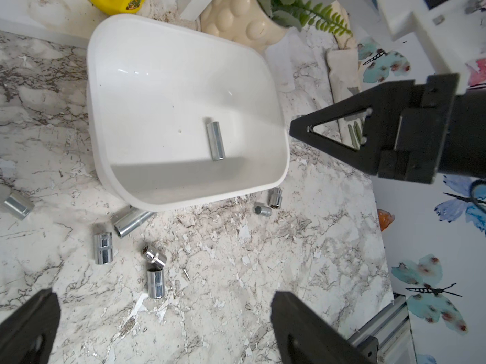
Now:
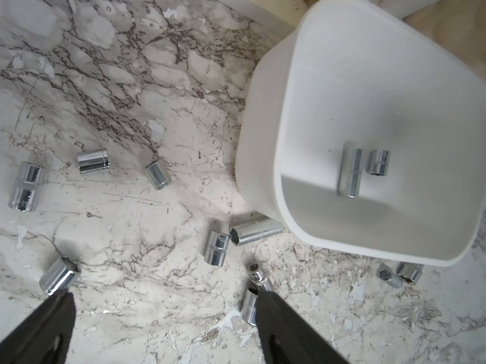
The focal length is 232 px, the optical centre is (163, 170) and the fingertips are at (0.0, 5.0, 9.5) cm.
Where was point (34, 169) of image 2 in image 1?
out of view
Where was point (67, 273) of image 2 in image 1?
out of view
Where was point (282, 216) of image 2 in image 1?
[130, 202]
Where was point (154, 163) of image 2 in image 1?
[9, 197]
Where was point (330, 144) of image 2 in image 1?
[179, 126]
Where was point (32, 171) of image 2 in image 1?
out of view
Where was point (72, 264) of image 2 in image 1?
out of view
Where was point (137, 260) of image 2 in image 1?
[26, 293]
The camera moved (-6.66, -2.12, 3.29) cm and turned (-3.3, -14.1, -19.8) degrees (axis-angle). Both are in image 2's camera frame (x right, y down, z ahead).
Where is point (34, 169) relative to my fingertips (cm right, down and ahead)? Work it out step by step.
Same point in image 1: out of view, so can't triangulate
Depth ≈ 15.2 cm
Right of the camera = (x - centre x) * depth / focal length = (34 - 163) * 15.2 / 232 = -8.5 cm
Down from the camera = (y - centre y) * depth / focal length = (169 - 170) * 15.2 / 232 = -0.1 cm
Offset = (right, down, depth) - fingertips = (-8.5, -0.1, 15.2) - (0.0, 5.0, 9.5) = (-8.5, -5.1, 5.7) cm
Between the fingers? no
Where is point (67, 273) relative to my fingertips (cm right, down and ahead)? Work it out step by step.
Same point in image 1: out of view, so can't triangulate
Depth ≈ 15.7 cm
Right of the camera ≈ -6.6 cm
Down from the camera ≈ 6.6 cm
Offset = (right, down, depth) - fingertips = (-6.6, 6.6, 15.7) - (0.0, 5.0, 9.5) = (-6.6, 1.6, 6.2) cm
Between the fingers? no
